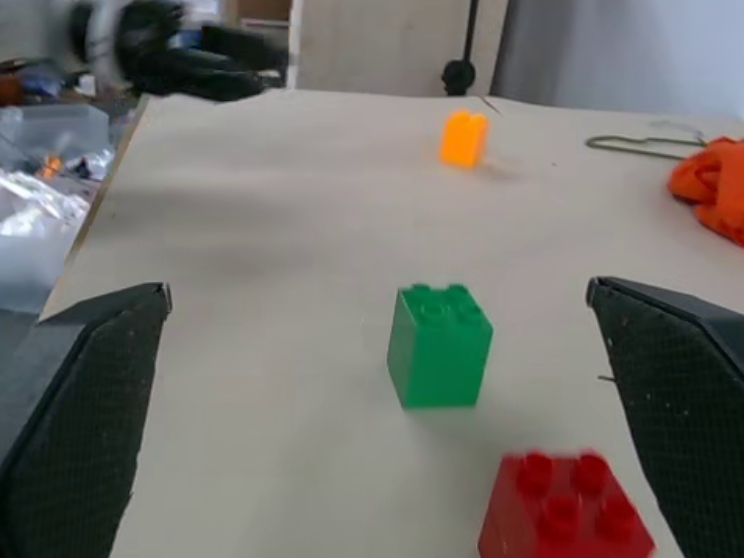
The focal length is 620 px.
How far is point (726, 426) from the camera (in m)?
0.07
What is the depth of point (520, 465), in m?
0.17
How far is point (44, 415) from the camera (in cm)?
6.2
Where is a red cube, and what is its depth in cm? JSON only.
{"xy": [566, 546], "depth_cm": 15.3}
